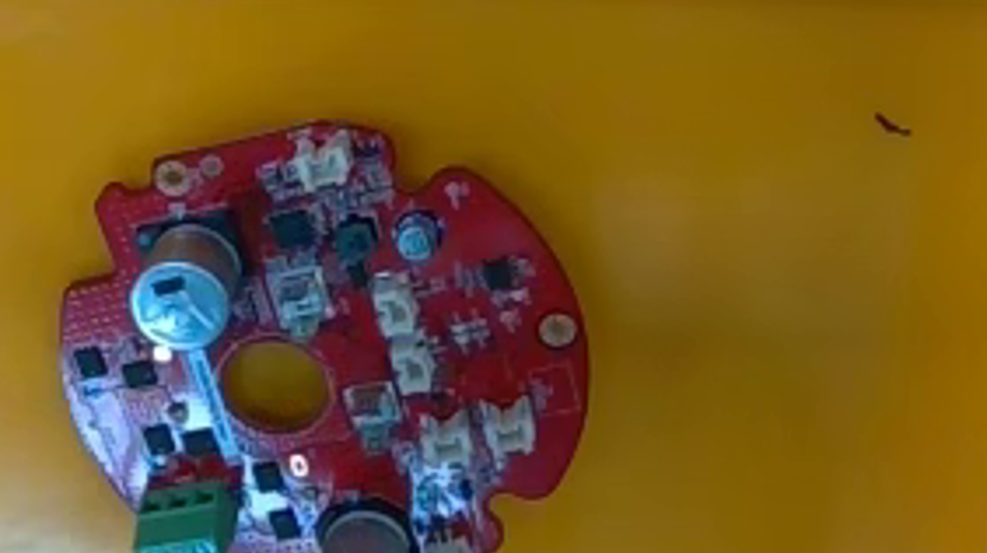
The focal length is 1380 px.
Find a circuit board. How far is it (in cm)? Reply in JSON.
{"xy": [446, 351], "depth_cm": 23.4}
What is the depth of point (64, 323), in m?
0.240
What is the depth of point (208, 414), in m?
0.244
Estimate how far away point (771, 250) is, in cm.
24.8
